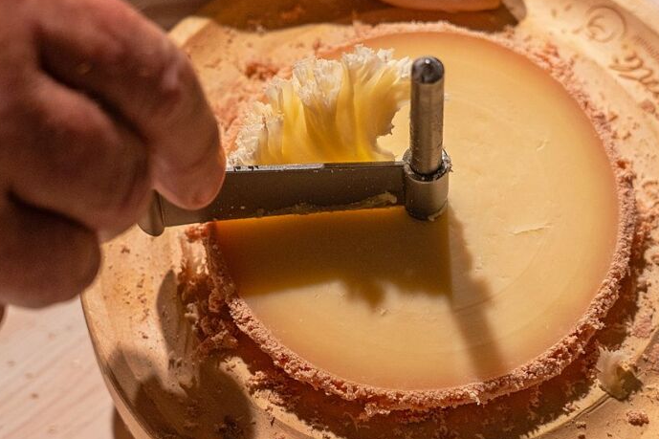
Prompt: What gripper opening do I need for the metal blade? Tell me briefly.
Response: 1.2 cm

Prompt: From where this photo was taken, how far away is the metal blade? Tell me briefly.
Response: 34.8 cm.

